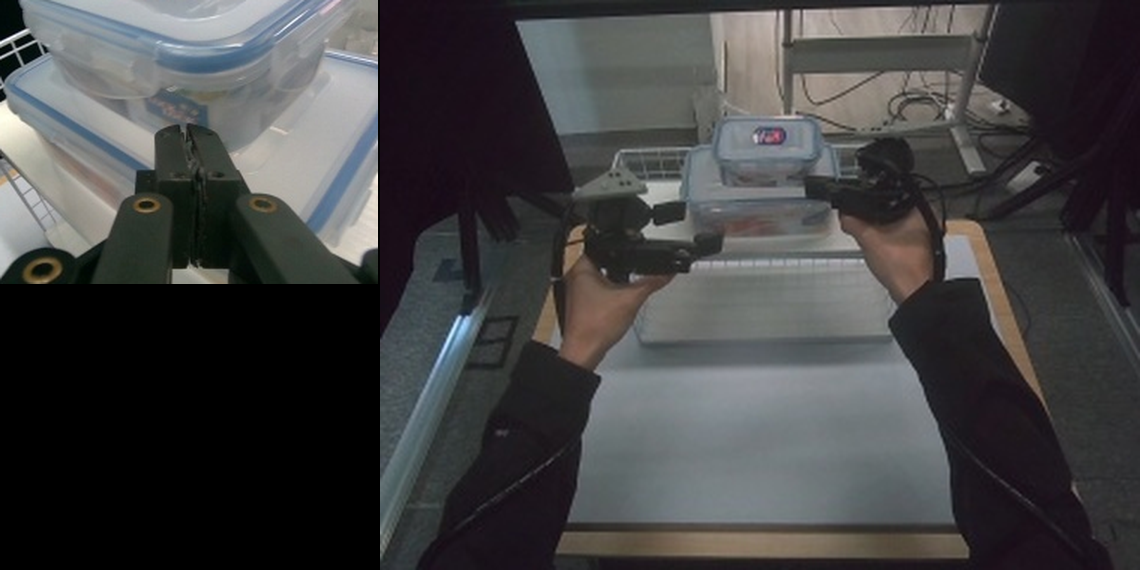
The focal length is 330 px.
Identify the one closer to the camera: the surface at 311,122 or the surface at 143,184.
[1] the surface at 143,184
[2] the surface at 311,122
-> 1
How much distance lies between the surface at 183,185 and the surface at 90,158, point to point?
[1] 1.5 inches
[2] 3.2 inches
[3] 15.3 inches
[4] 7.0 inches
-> 2
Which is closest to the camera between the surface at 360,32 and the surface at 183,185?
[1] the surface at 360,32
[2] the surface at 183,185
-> 2
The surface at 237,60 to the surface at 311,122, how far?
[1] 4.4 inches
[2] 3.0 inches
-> 2
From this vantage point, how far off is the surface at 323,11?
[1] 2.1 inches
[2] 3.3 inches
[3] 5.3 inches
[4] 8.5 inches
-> 3
